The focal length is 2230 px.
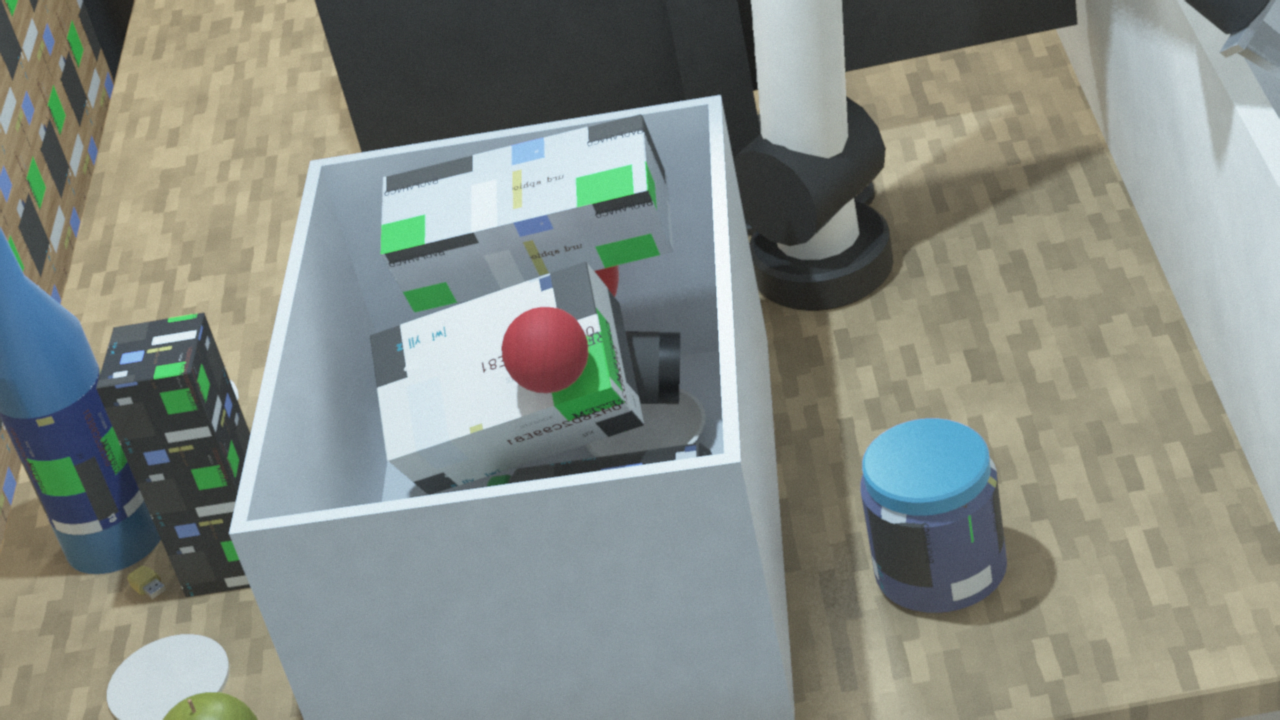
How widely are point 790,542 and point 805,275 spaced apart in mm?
263

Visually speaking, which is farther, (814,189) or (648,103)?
(648,103)

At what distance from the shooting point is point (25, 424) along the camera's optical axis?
154.8 centimetres

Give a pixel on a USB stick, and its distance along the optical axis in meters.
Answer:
(146, 582), 1.602 meters

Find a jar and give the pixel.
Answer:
(933,515)

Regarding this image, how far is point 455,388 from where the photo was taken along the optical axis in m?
1.495

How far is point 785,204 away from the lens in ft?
5.485

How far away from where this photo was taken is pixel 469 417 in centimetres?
148.2

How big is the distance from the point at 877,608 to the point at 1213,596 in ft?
0.700

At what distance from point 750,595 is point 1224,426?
409mm

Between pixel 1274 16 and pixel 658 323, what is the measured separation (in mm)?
2240

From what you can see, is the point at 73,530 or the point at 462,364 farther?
the point at 73,530

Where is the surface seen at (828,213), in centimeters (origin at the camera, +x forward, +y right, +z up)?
(167.1, 14.1, 11.0)

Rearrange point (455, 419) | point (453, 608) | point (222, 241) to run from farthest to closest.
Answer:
point (222, 241)
point (455, 419)
point (453, 608)

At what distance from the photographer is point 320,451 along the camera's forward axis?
1485 millimetres

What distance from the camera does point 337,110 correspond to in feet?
6.922

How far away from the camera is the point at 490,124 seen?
6.003ft

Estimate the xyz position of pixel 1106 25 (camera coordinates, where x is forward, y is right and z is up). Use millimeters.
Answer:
(1726, 361, 259)

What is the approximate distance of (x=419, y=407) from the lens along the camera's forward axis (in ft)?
4.915
